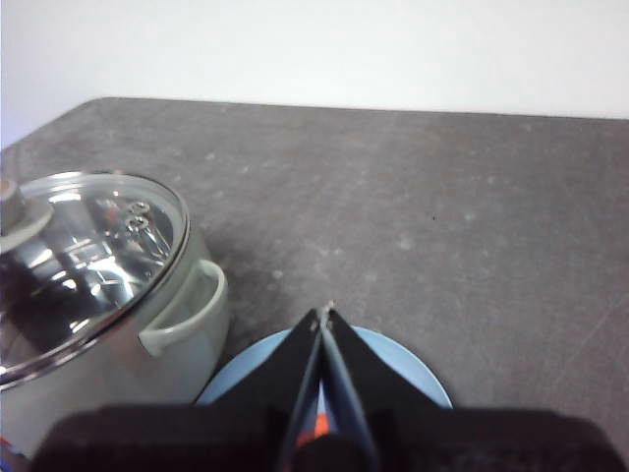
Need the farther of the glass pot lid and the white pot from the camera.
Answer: glass pot lid
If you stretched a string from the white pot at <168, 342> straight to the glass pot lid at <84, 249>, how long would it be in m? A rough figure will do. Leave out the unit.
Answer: 0.20
